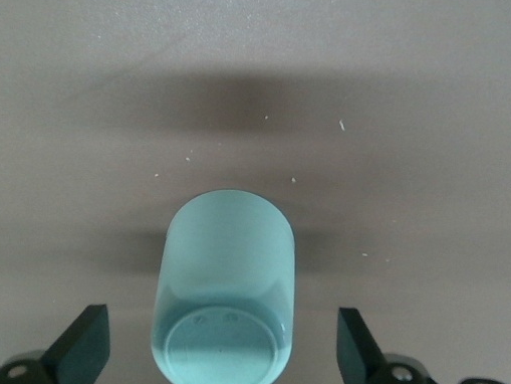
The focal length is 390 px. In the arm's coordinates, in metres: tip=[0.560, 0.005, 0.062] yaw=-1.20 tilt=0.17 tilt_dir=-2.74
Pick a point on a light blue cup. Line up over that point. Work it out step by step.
Light blue cup: at (224, 309)
Where the gripper would land: (226, 317)
Offset right in the image: about 0.000 m
Offset up in the image: about 0.015 m
Image right, in the arm's axes = (cos(yaw), sin(yaw)) = (cos(-1.20), sin(-1.20)) = (0.362, -0.932)
Image up, in the arm's axes = (-sin(yaw), cos(yaw)) = (0.932, 0.362)
Move = offset right * image right + offset up * image up = 0.000 * (0.362, -0.932) + 0.015 * (0.932, 0.362) = (0.014, 0.005) m
New position = tip + move = (0.560, 0.005) + (0.014, 0.005) = (0.574, 0.010) m
Distance to move = sqrt(0.014^2 + 0.005^2) = 0.015 m
Lined up before moving (within 0.02 m)? 0.015 < 0.02, so yes
